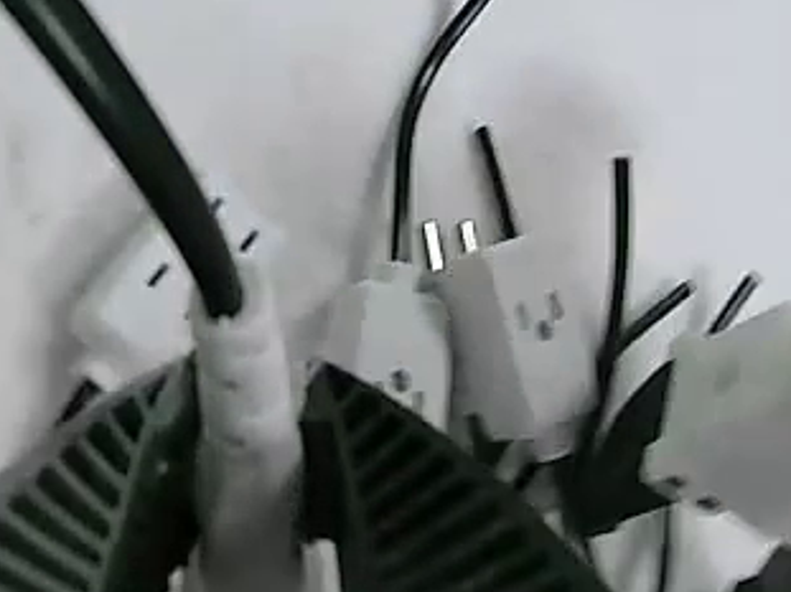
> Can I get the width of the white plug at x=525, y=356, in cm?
3.5
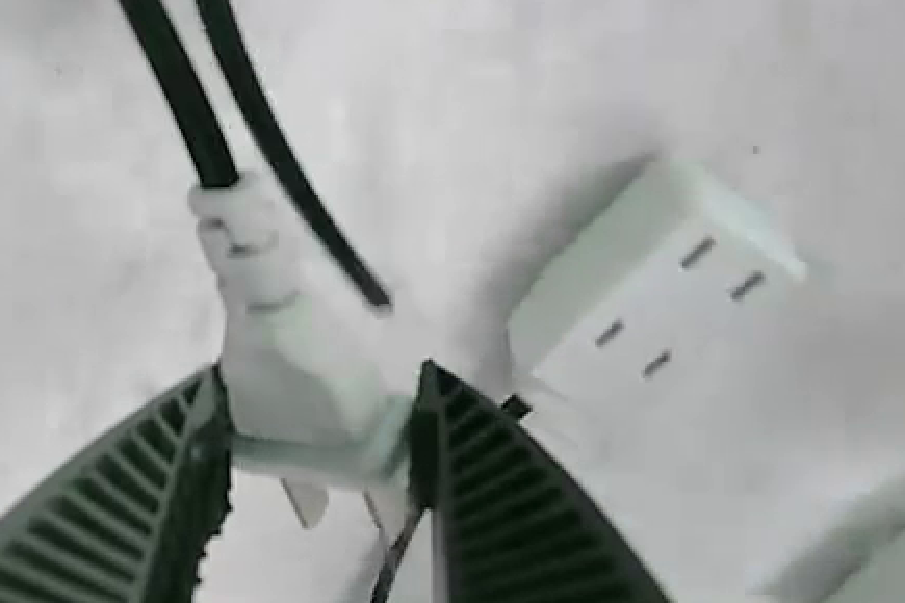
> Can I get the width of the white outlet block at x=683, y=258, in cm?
3.0
